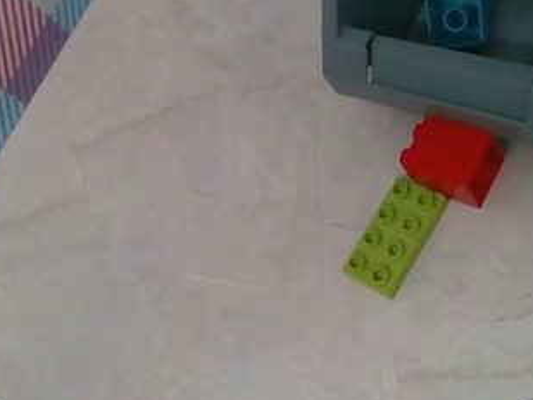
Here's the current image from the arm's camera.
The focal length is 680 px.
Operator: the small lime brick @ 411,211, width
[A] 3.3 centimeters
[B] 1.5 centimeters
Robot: A
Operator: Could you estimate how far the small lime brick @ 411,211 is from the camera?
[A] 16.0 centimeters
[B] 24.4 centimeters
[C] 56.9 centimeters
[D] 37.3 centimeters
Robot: D
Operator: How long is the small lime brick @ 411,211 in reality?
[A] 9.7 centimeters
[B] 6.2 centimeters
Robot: B
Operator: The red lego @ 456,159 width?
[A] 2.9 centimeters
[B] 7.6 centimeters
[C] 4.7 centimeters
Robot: C
